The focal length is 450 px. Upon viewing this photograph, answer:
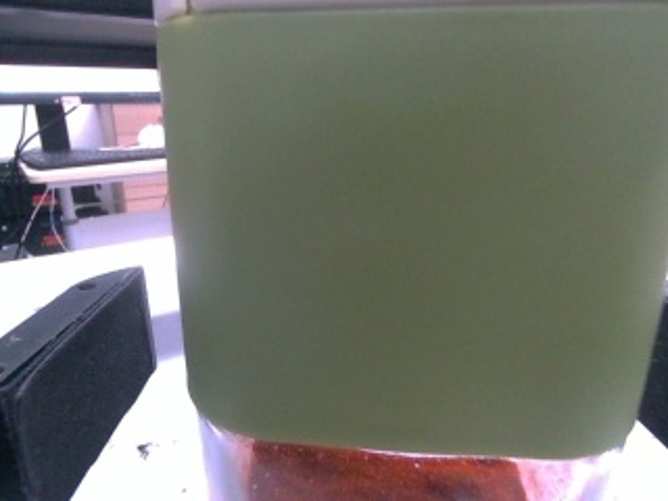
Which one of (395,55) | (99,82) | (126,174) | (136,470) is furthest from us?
(99,82)

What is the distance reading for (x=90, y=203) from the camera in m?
2.499

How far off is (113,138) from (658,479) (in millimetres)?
2346

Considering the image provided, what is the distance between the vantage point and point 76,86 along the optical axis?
4.206ft

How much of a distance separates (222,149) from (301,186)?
0.037 feet

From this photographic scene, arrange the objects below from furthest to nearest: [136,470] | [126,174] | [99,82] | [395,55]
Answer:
[99,82] → [126,174] → [136,470] → [395,55]

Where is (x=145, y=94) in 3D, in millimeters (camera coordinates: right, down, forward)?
(-588, -484, 1397)

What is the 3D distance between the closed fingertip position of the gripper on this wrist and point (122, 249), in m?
0.306

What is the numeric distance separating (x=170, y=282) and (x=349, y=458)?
0.274m

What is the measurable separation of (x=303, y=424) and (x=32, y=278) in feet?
1.069

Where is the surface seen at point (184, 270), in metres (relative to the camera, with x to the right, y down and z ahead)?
(-0.015, 0.002, 0.044)

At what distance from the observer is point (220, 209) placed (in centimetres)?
4.6

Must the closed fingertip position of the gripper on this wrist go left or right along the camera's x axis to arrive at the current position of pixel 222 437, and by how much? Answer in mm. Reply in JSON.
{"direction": "left", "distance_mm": 20}

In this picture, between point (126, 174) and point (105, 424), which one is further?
point (126, 174)

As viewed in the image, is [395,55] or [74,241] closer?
[395,55]

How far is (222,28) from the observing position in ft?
0.125

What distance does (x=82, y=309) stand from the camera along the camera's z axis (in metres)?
0.069

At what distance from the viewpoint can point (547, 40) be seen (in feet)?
0.104

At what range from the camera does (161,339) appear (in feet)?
0.735

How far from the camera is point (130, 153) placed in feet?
3.996

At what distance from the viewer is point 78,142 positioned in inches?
86.50

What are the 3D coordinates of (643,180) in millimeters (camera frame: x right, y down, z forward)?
(23, -5, 35)

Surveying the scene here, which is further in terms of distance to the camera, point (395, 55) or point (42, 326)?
point (42, 326)

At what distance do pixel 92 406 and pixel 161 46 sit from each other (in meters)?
0.055

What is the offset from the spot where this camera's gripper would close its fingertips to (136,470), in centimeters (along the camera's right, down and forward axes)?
(-7.1, 6.3, 2.9)

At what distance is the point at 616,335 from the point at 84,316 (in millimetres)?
68

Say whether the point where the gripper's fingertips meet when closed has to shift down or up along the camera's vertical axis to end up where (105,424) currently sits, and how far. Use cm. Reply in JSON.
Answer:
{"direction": "down", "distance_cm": 2.1}
